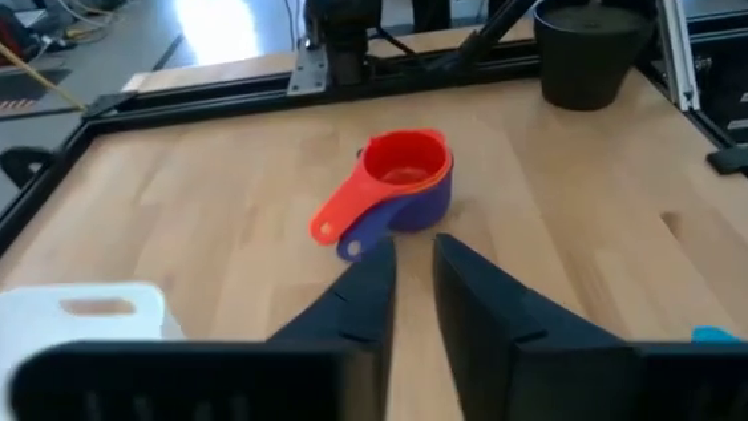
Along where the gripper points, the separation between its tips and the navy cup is 0.23 m.
